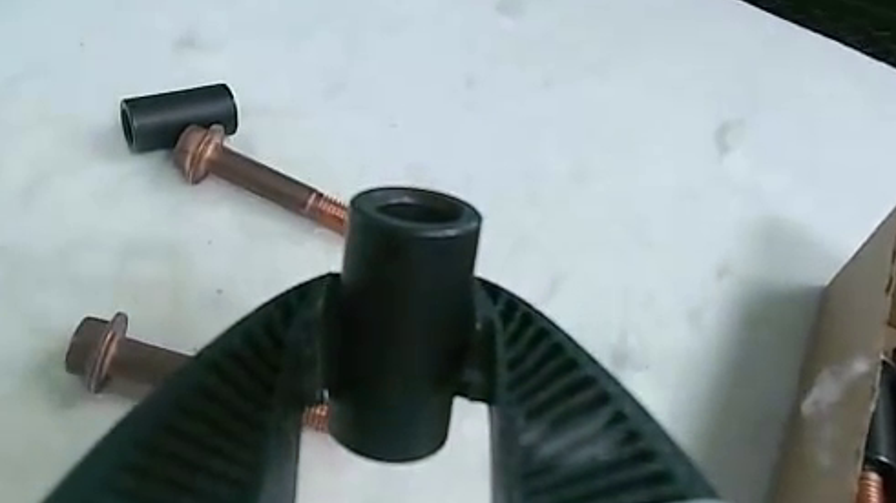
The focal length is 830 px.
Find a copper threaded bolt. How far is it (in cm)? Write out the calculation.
Location: (201, 153)
Opposite edges: (178, 145), (337, 199)
Size in pixels = sqrt((337 - 178)^2 + (199 - 145)^2) = 168 px
True size: about 5.2 cm
Distance = focal length * true size / size in pixels = 830 * 5.2 / 168 = 25.7 cm
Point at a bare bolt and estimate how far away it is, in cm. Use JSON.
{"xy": [104, 358], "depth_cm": 20.3}
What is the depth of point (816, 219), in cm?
31.0
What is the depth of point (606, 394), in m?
0.10
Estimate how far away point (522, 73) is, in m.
0.34
